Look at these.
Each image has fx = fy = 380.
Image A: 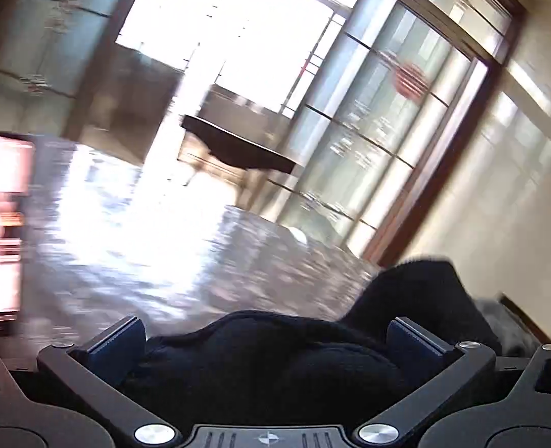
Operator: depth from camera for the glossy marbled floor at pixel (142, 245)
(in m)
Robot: 0.53
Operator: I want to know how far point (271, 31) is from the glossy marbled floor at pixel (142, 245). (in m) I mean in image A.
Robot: 2.38
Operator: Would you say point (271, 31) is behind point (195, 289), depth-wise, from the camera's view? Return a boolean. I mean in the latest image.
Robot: True
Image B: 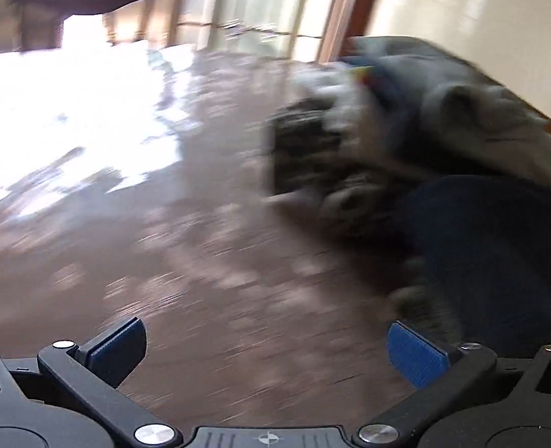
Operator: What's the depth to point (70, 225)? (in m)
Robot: 0.25
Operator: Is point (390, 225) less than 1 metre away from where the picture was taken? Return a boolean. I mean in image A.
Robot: False
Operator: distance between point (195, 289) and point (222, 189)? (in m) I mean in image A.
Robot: 2.17
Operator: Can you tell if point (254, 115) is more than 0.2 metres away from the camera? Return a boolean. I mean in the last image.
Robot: True
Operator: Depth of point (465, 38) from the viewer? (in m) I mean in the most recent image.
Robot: 1.59
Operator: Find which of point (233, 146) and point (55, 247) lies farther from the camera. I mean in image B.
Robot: point (233, 146)
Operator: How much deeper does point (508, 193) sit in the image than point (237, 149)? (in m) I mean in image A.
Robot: 0.76
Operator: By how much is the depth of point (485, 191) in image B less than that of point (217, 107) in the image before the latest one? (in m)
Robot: 2.42
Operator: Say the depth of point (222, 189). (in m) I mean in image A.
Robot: 2.63
